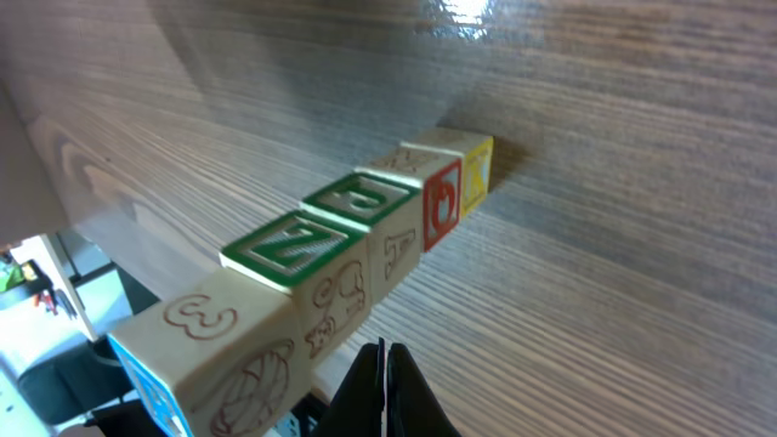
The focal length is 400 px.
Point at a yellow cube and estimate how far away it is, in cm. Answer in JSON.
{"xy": [468, 145], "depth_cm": 16.1}
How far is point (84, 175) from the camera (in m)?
0.54
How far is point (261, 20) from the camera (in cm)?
22.4
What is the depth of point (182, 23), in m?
0.27
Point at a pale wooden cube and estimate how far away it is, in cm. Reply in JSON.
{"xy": [211, 352], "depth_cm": 7.8}
